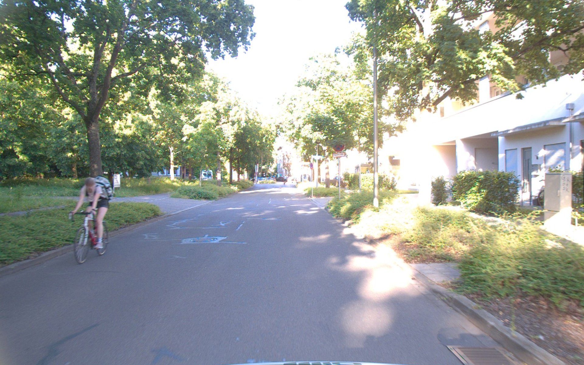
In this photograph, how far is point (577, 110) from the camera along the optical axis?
19.0 metres

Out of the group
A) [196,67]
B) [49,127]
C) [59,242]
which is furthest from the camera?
[49,127]

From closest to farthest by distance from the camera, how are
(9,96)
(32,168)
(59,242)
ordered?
1. (59,242)
2. (32,168)
3. (9,96)

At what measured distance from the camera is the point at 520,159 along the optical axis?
77.6 feet

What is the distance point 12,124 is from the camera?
3473 centimetres

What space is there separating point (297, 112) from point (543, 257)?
31357 millimetres

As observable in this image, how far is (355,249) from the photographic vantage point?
10.7 m

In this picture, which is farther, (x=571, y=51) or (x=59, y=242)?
(x=571, y=51)

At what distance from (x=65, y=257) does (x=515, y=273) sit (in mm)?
8745

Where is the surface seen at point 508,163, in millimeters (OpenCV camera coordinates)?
(10826, -791, 25166)

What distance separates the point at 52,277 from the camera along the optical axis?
8219 mm

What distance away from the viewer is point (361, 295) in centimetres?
664

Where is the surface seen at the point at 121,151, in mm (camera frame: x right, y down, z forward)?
(-12122, -1838, 33908)

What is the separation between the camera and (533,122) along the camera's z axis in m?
22.4

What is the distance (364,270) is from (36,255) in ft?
21.7

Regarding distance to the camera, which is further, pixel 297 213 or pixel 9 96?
pixel 9 96

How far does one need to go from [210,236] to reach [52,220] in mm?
3967

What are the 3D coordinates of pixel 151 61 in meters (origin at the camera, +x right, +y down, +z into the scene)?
(-5.38, -4.17, 18.18)

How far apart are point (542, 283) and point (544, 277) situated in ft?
0.35

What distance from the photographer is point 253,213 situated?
21.0m

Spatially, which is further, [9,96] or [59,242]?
[9,96]

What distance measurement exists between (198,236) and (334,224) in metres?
5.01

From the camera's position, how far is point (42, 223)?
1170 cm
